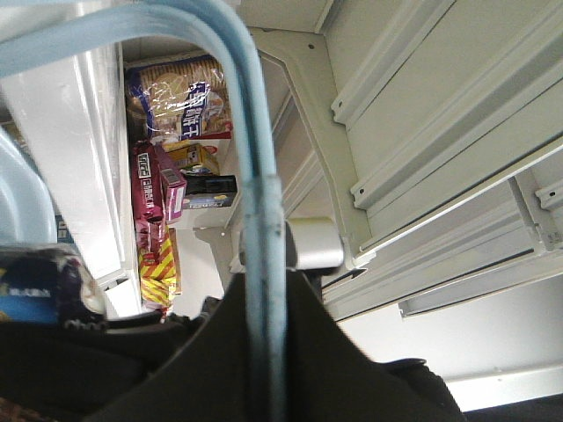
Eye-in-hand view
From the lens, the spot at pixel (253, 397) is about 76 millimeters away.
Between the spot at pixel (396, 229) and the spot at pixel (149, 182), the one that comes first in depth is the spot at pixel (396, 229).
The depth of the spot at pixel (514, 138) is 314 millimeters.
